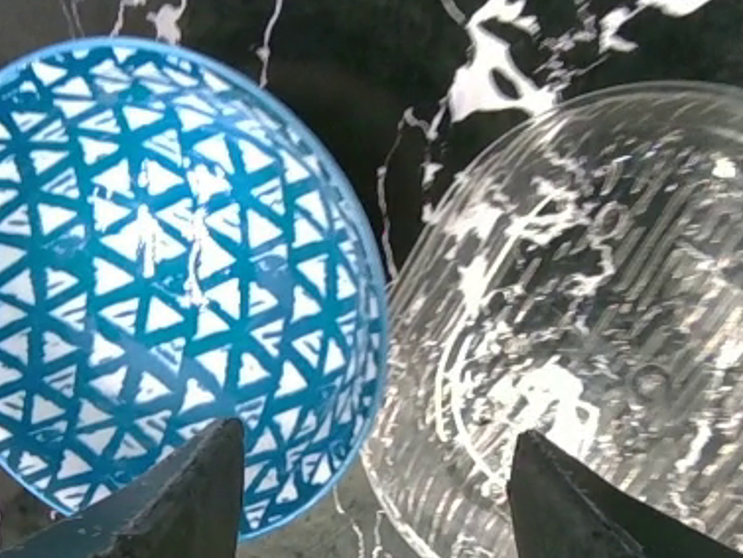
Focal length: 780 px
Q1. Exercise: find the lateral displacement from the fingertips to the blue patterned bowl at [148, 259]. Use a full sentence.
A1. I need to move sideways to line up with the blue patterned bowl, and the move is 6.2 centimetres left.

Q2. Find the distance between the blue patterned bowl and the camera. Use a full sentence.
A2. The camera is separated from the blue patterned bowl by 21.5 centimetres.

